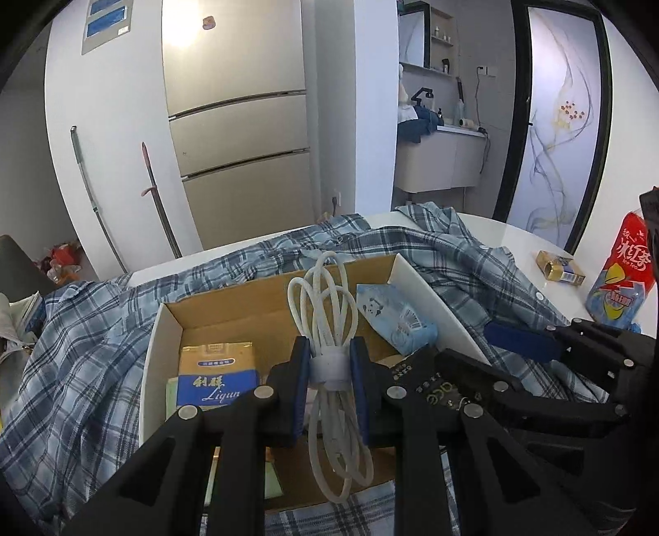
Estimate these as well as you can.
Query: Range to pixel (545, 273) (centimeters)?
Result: About 28.2 cm.
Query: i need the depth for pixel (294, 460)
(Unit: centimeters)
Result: About 13.7 cm.
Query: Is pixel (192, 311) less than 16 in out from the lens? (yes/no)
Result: Yes.
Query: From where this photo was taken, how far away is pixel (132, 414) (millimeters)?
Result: About 150 mm.
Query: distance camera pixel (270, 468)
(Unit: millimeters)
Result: About 111 mm.
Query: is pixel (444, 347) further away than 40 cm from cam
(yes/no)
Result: No.
